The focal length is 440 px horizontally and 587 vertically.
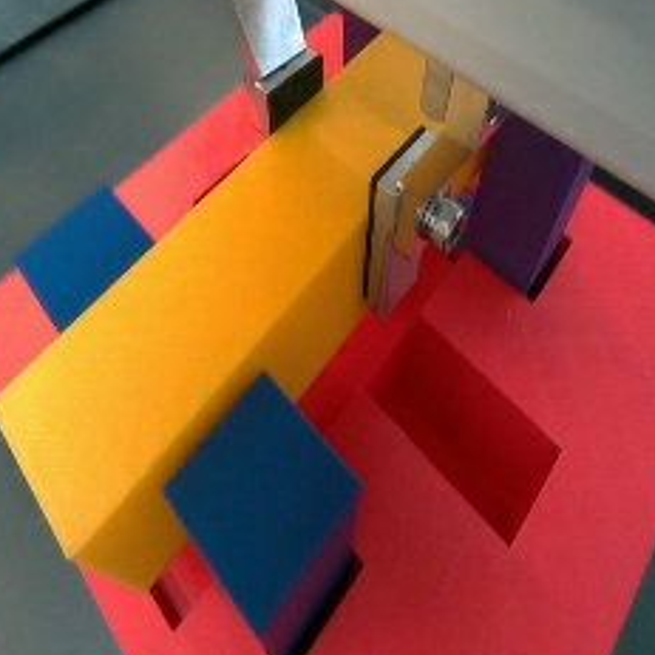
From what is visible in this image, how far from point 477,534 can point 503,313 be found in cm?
6.7

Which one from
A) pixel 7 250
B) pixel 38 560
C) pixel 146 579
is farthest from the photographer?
pixel 7 250

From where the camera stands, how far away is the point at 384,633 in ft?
0.423

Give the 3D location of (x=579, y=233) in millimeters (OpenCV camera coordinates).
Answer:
(108, -30, 191)

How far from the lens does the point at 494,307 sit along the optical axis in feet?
0.578

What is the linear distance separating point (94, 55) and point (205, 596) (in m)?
0.334

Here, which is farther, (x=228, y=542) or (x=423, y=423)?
(x=423, y=423)

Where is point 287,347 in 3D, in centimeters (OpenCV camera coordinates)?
(-1.0, 0.4, 11.1)

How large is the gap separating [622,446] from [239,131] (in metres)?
0.191

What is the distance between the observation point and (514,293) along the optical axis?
0.587 ft

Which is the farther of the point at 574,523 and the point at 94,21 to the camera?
the point at 94,21

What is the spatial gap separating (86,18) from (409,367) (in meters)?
0.352

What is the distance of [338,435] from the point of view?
0.154 metres

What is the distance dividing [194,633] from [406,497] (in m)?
0.072

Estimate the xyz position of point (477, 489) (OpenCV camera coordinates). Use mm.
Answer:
(64, 52, 190)

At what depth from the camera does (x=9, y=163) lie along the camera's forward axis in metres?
0.289

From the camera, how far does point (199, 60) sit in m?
0.333

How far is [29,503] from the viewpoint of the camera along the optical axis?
19.7 centimetres

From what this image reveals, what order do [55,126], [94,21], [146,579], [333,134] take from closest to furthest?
[146,579] < [333,134] < [55,126] < [94,21]

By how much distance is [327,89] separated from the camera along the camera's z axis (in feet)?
0.448

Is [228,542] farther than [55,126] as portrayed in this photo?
No

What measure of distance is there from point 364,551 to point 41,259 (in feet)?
0.369

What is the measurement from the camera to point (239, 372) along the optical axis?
98 millimetres
